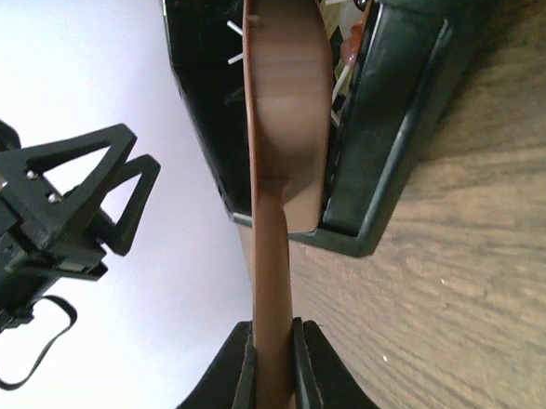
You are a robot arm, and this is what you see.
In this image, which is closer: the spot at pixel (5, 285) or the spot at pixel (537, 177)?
the spot at pixel (537, 177)

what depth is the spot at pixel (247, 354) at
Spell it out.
seventy-two millimetres

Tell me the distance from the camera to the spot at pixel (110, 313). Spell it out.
five hundred eighty-one millimetres

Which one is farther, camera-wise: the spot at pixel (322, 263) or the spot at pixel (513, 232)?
the spot at pixel (322, 263)

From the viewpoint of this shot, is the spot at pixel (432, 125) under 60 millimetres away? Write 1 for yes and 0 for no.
0

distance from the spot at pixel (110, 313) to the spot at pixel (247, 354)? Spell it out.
five hundred ninety millimetres

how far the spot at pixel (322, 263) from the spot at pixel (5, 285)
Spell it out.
two hundred twelve millimetres

